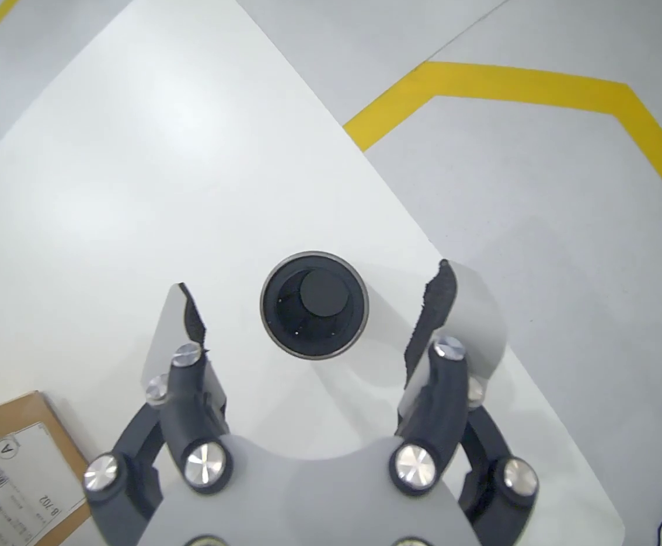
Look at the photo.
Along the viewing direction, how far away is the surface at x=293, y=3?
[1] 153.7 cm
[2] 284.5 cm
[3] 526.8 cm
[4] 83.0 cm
4
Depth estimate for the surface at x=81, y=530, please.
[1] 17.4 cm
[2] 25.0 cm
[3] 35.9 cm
1
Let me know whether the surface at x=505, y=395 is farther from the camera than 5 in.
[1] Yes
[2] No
1
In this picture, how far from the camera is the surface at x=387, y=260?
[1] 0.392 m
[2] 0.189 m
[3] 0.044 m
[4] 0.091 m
2
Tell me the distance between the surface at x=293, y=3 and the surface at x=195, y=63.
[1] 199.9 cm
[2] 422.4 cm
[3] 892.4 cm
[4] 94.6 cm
4
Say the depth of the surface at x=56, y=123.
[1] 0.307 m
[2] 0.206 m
2
